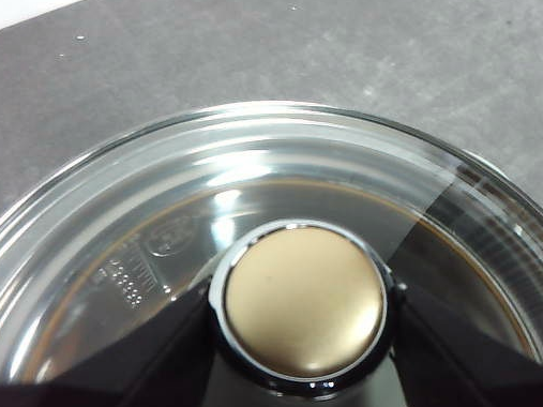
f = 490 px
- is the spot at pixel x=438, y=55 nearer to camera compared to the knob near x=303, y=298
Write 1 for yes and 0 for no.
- 0
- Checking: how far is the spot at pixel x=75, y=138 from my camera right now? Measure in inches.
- ~16.6 inches
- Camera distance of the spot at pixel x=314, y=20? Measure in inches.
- ~19.7 inches
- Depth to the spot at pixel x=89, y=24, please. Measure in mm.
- ~505 millimeters
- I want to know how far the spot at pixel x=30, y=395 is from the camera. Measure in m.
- ~0.058 meters
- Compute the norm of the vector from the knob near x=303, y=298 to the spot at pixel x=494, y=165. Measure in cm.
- ~34.1 centimeters
